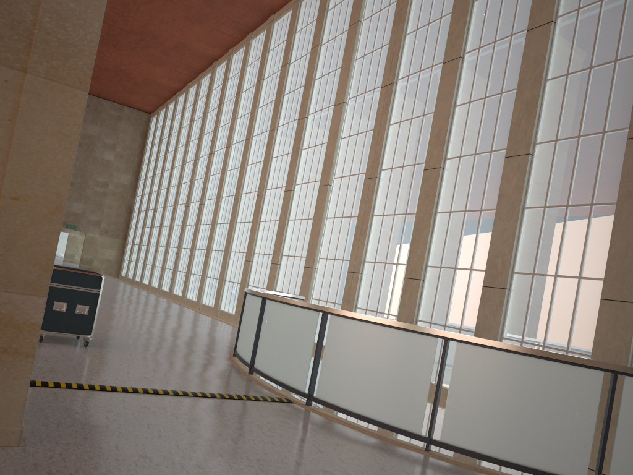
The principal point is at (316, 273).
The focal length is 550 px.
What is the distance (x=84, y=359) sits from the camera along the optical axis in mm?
10040

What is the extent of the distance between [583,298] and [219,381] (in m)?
8.11

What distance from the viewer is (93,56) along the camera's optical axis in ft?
17.8

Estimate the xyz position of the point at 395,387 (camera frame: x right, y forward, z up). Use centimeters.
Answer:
(120, 832, -174)

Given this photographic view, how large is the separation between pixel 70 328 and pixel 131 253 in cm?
4485

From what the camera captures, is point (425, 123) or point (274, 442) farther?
point (425, 123)

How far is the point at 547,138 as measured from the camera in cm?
1375

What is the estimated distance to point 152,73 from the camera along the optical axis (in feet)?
148

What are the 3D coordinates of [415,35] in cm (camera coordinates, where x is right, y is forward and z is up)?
(351, 1935, 841)

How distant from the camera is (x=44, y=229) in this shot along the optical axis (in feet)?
17.4

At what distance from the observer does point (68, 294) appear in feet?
36.4

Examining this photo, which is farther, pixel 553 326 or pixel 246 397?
pixel 553 326

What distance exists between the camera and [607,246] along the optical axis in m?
11.9

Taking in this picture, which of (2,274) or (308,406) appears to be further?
(308,406)

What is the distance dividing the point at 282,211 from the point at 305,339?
16577 mm

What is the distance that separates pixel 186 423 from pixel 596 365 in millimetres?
5373

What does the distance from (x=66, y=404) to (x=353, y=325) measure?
14.4ft

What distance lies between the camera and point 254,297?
12.4 meters

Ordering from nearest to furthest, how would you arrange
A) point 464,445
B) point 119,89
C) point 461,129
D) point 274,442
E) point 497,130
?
point 274,442 → point 464,445 → point 497,130 → point 461,129 → point 119,89

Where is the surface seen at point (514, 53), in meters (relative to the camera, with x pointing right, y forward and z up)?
(5.51, 15.21, 6.11)

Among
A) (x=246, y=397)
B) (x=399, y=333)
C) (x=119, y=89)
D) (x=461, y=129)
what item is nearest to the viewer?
(x=399, y=333)

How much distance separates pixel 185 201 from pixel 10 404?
122 ft

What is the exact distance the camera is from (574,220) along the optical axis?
12691 millimetres
